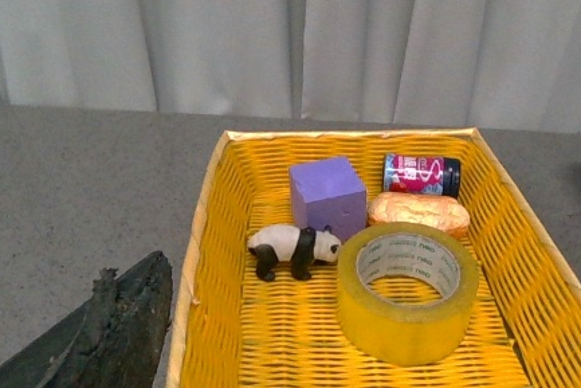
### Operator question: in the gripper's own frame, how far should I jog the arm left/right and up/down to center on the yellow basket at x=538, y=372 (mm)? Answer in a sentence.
To center the yellow basket at x=538, y=372 on the tool axis, the gripper moves 136 mm to the right and 256 mm down.

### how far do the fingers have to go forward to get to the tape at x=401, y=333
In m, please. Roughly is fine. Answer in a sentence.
The gripper's remaining advance to be level with the tape at x=401, y=333 is 0.19 m.

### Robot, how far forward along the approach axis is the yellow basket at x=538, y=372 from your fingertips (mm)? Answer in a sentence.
Projected onto the approach axis, the distance from the fingertips to the yellow basket at x=538, y=372 comes to 187 mm.

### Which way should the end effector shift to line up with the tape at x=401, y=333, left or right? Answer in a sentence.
Relative to my fingers, the tape at x=401, y=333 is on my right.

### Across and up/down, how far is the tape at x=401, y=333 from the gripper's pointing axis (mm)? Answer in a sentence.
The alignment correction needed for the tape at x=401, y=333 in the end effector's frame is 34 mm to the right and 223 mm down.

